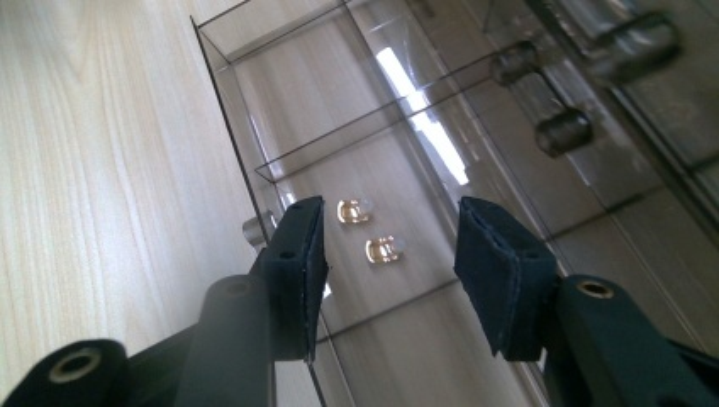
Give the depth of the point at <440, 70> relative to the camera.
0.166 meters.

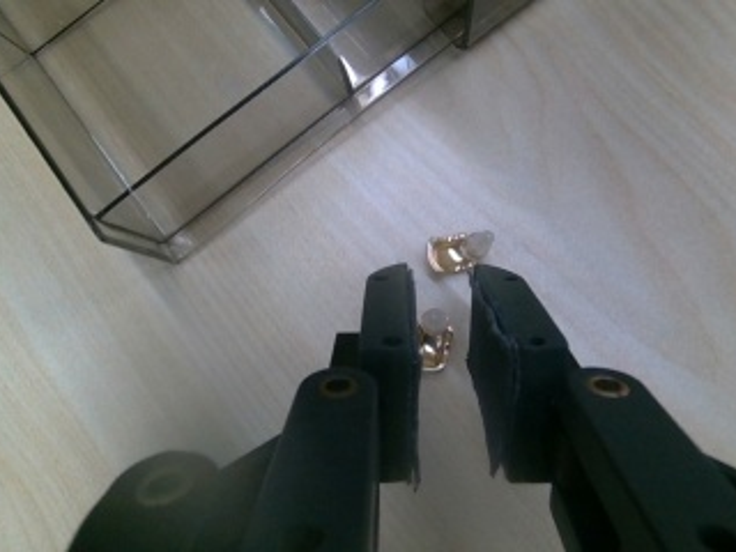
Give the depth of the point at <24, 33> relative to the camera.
0.152 meters.

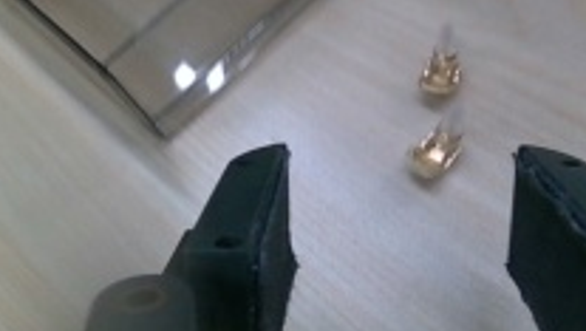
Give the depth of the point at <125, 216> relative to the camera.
0.157 meters.

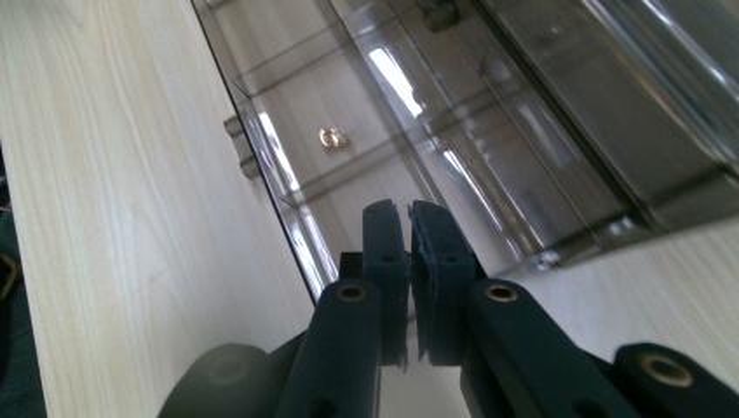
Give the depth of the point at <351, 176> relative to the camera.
0.189 meters.

